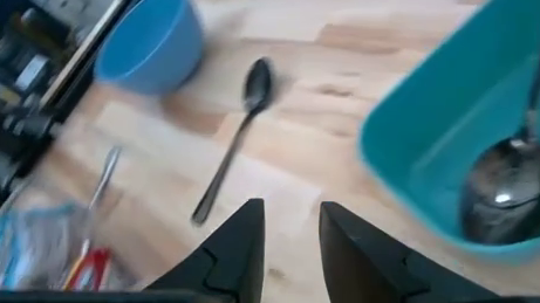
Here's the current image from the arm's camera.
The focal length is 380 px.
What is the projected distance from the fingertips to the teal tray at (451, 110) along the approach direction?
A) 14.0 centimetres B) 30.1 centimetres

A

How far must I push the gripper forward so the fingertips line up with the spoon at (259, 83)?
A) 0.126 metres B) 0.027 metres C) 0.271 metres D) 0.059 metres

C

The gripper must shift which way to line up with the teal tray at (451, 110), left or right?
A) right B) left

A

